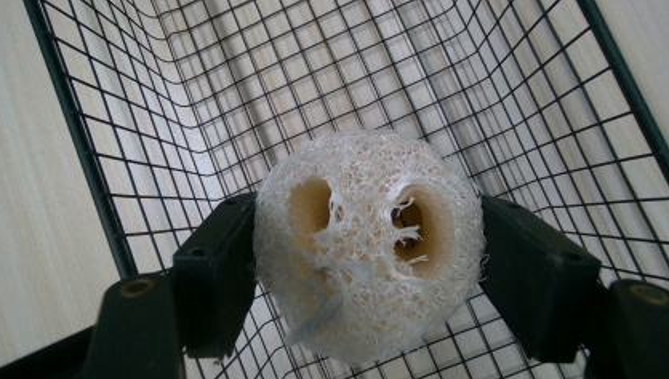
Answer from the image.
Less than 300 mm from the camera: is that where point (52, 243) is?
Yes.
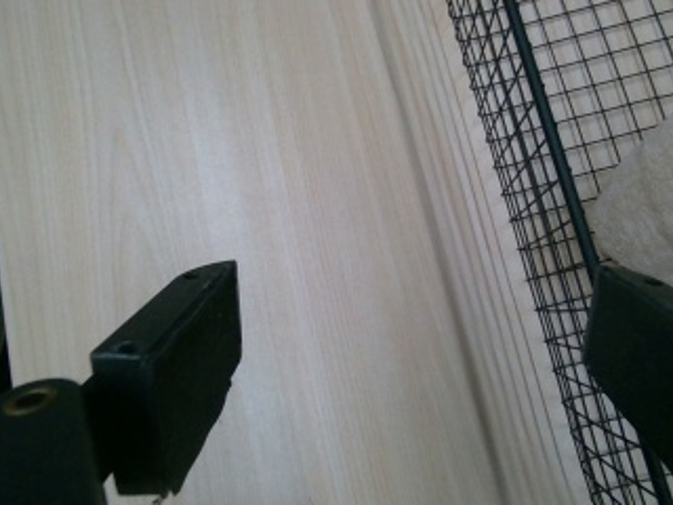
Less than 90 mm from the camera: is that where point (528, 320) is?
No.
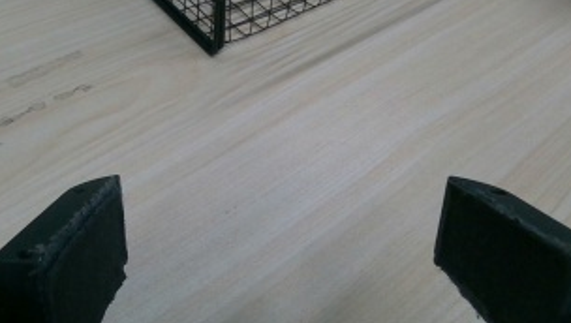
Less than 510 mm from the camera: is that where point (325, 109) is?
Yes.
